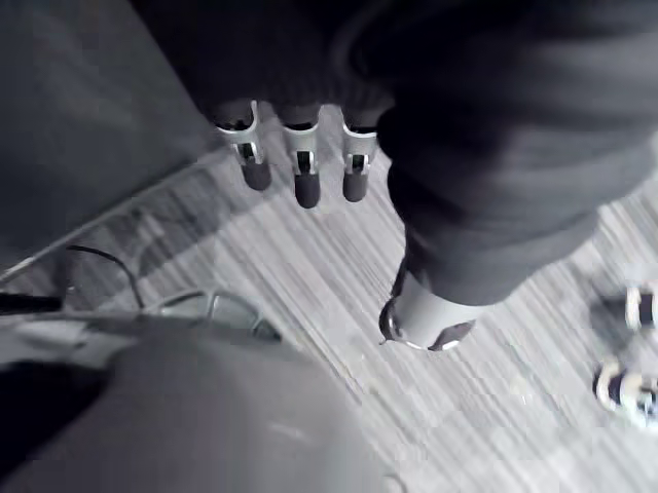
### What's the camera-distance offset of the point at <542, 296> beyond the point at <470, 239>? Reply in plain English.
Taking the point at <470, 239> as the reference, the point at <542, 296> is farther away by 572 mm.

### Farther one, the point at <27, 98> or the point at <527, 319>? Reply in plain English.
For the point at <27, 98> versus the point at <527, 319>, the deeper object is the point at <527, 319>.

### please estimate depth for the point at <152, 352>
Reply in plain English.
The z-distance from the camera to the point at <152, 352> is 175 mm.

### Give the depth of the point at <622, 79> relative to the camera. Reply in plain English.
Relative to the camera, the point at <622, 79> sits at a depth of 44 mm.

